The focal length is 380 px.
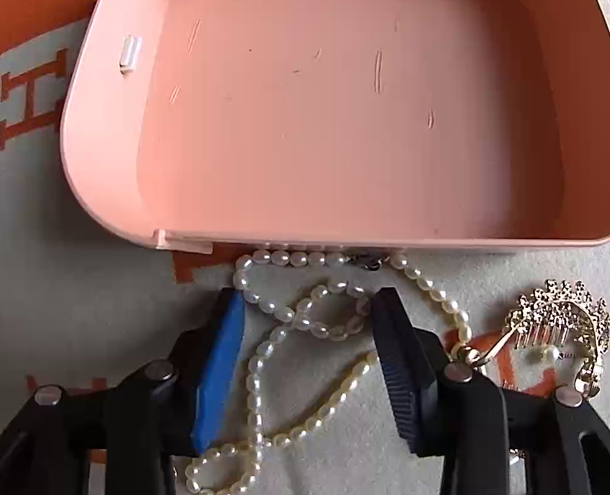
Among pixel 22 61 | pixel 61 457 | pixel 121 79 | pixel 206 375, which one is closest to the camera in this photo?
pixel 61 457

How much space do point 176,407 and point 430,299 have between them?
0.284 ft

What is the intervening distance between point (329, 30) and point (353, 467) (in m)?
0.156

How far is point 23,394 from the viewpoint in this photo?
118 millimetres

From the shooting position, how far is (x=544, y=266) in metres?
0.121

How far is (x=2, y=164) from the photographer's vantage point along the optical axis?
124 mm

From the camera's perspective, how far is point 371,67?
12.3 cm

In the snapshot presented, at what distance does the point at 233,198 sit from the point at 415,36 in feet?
0.296

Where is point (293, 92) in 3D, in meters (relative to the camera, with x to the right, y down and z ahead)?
(-0.004, -0.053, 0.122)

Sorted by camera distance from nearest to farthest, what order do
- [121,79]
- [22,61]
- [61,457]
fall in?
[61,457], [121,79], [22,61]

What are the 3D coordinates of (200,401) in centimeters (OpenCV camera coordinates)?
(-2.0, 3.1, 6.9)

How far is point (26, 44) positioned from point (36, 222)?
0.301ft

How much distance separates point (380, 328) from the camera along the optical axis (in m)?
0.103

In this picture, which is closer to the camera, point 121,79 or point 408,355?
point 408,355

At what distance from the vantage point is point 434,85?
12.2cm

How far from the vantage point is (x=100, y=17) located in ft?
0.285

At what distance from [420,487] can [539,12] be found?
19.1cm

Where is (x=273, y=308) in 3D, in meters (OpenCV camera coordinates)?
(-0.010, 0.020, 0.120)

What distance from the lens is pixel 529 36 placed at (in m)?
0.122

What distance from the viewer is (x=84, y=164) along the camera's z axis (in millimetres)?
91

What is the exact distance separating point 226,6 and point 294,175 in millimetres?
75

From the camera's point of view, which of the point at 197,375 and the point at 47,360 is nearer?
the point at 197,375
